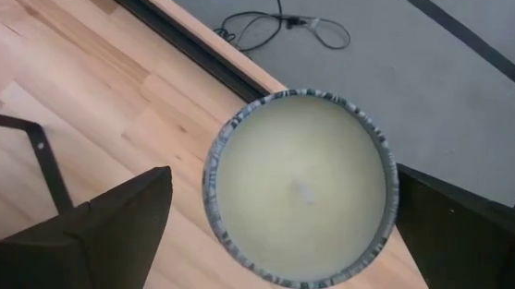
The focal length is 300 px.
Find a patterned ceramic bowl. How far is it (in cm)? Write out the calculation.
Position in the image: (354, 269)
Edge pixels: (202, 189), (398, 189)
Apparent span = 398 - 202 = 196 px
Real span: about 5.9 cm
Distance = focal length * real span / apparent span = 300 * 5.9 / 196 = 9.0 cm
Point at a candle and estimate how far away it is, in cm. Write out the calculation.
Position in the image: (301, 176)
Edge pixels: (203, 188), (396, 188)
Apparent span = 396 - 203 = 193 px
Real span: about 5.8 cm
Distance = focal length * real span / apparent span = 300 * 5.8 / 193 = 9.0 cm
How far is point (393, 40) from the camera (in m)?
1.281
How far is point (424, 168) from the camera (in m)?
1.199
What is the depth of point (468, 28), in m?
1.316
